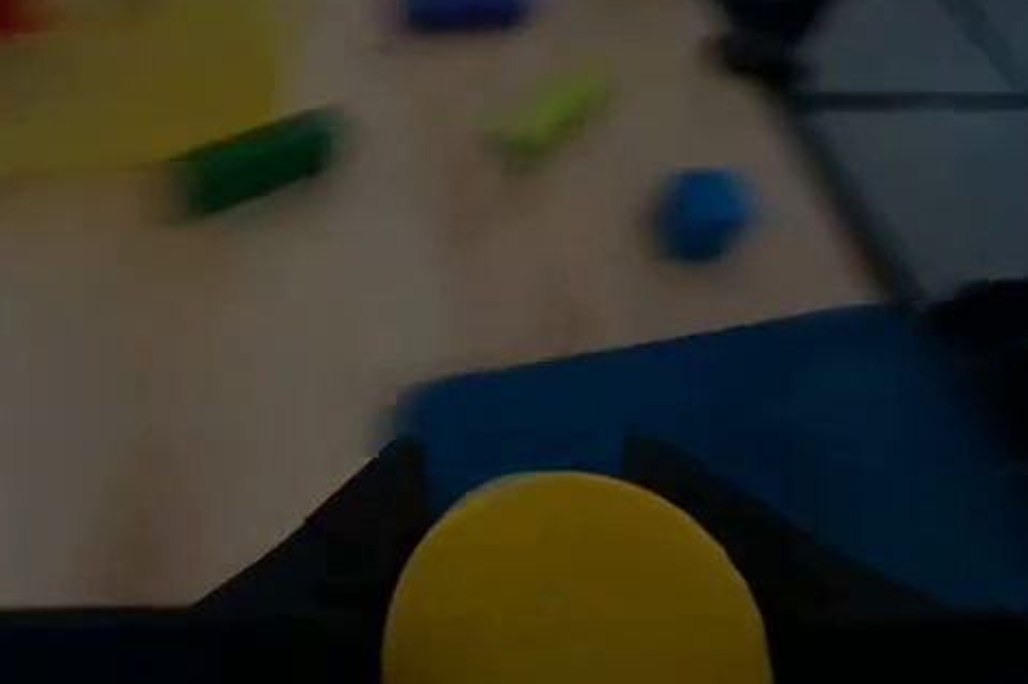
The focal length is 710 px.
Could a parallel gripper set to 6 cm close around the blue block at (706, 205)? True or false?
True
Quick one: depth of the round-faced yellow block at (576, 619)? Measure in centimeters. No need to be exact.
6 cm
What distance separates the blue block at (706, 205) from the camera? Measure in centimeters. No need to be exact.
30 cm
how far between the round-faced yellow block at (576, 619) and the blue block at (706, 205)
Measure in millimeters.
273 mm
